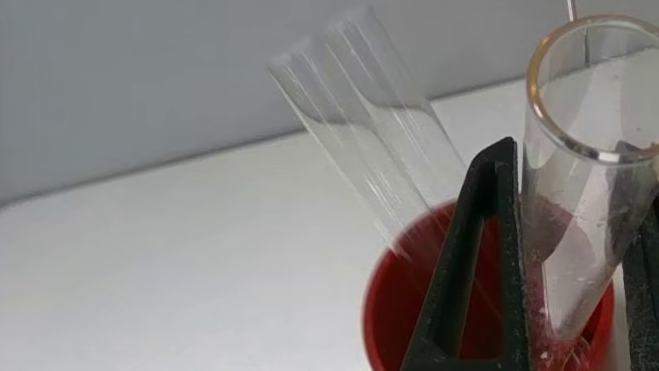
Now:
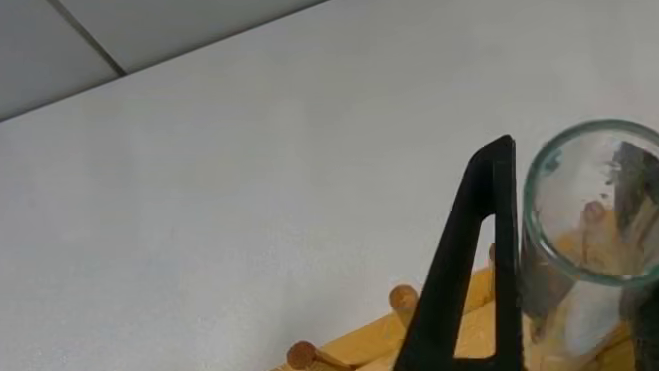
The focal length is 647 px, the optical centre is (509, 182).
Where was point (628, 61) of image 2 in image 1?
out of view
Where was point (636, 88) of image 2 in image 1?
out of view
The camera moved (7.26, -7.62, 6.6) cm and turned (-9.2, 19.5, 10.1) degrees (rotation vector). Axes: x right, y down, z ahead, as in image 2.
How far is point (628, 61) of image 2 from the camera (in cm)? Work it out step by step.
Same point in image 1: out of view, so can't triangulate
Estimated depth ≈ 29.9 cm
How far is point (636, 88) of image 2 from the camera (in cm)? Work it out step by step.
Same point in image 1: out of view, so can't triangulate
Estimated depth ≈ 29.4 cm
